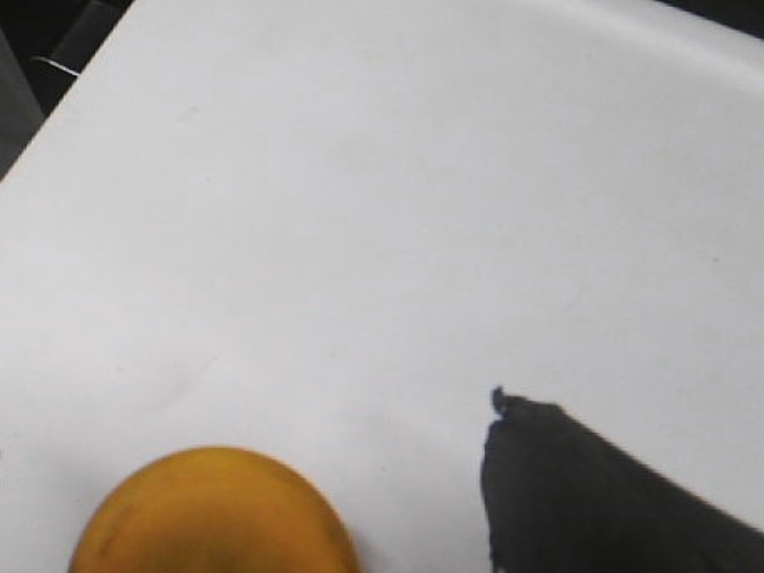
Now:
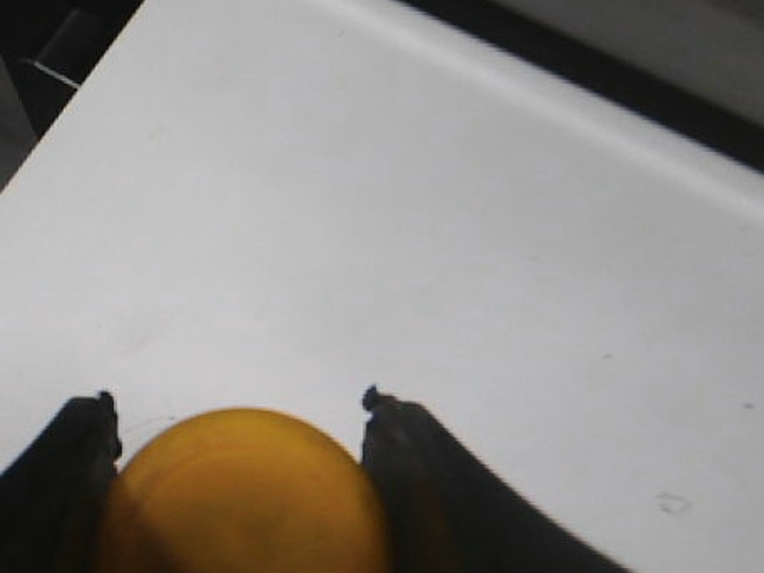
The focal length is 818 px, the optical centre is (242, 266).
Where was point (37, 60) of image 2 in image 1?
[51, 57]
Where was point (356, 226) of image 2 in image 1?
[458, 224]
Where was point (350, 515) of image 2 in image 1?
moved
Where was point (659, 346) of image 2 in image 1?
out of view
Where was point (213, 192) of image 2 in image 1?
[266, 188]
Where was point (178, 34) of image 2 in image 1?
out of view
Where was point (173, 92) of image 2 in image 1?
[210, 65]
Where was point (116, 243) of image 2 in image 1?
[143, 257]
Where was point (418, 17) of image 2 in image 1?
out of view
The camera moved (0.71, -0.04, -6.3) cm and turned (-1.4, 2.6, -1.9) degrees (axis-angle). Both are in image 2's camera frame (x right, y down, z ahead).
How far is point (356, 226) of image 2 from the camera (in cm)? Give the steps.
Match in image 1: (458, 224)
Lens distortion: small
With the camera's turn undone = (458, 224) rotated by (1.4, -2.6, 1.9) degrees = (421, 211)
Shift in x = 421 - 356 = 65 px
Pixels from centre = 421 - 242 = 179 px
Depth = (focal length · move right - pixels from centre · move ahead) / shift = (818 · 0.71 - 179 · (-6.3)) / 65 = (580.78 - (-1127.7)) / 65 = 1708.48 / 65 = 26.3 cm
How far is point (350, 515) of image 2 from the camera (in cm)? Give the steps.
Match in image 1: it moved, so can't triangulate
Depth ≈ 10.5 cm
